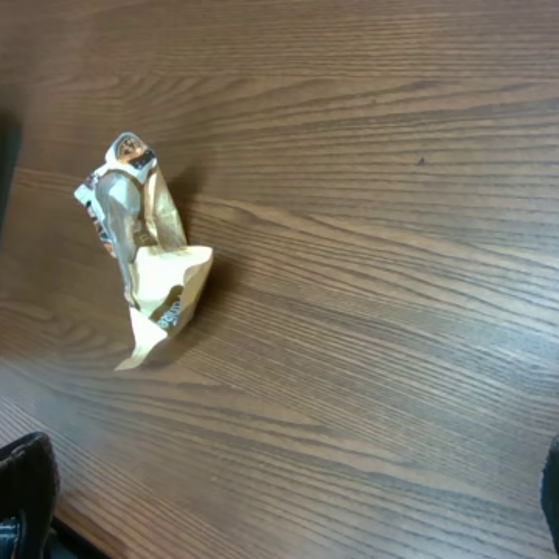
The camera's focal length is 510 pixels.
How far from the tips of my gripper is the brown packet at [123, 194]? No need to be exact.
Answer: About 36 cm.
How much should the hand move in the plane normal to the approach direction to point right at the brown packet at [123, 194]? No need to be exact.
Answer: Left 14 cm, then down 4 cm.
